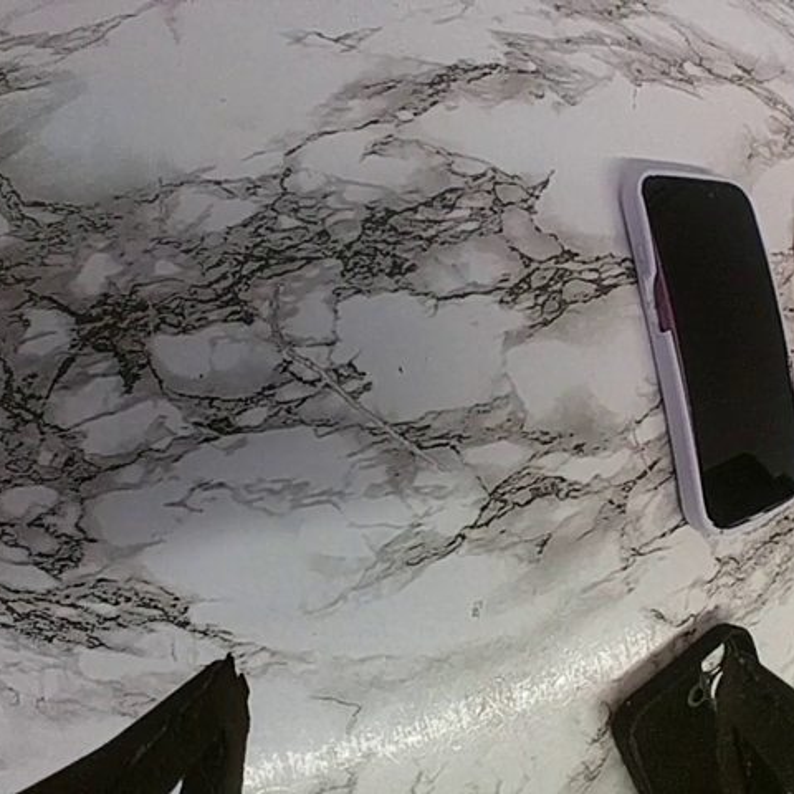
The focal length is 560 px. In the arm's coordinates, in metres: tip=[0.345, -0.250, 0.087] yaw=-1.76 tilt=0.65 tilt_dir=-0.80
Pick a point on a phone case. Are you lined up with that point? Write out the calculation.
Phone case: pixel (654, 296)
Where the gripper would land, going straight down: (380, 599)
Gap right in the picture: about 0.105 m
Gap up in the picture: about 0.105 m
Picture right, in the arm's axes = (cos(yaw), sin(yaw)) = (cos(-1.76), sin(-1.76)) = (-0.188, -0.982)
Picture up, in the arm's axes = (-sin(yaw), cos(yaw)) = (0.982, -0.188)
Move = gap right * picture right + gap up * picture up = 0.105 * (-0.188, -0.982) + 0.105 * (0.982, -0.188) = (0.083, -0.123) m
New position = tip + move = (0.345, -0.250) + (0.083, -0.123) = (0.428, -0.373) m
Distance to move = sqrt(0.083^2 + (-0.123)^2) = 0.148 m
Lined up (within 0.02 m)? 0.148 >= 0.02, so no
